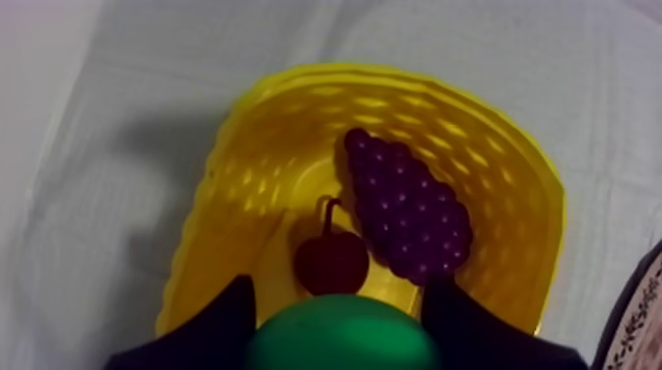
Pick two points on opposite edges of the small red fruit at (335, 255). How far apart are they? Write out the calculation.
Real span ≈ 4.8 cm
Edges: (312, 239), (367, 276)
Span in pixels = √((367 - 312)² + (276 - 239)²) = 66 px
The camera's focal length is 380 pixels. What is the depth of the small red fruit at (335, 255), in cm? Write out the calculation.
Depth = focal length × real span / span in pixels = 380 × 4.8 / 66 = 27.6 cm
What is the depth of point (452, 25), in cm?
32.4
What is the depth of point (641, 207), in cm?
29.2
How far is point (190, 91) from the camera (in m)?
0.321
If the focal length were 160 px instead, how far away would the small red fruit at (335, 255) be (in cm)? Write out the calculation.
Depth = focal length × real span / span in pixels = 160 × 4.8 / 66 = 11.6 cm
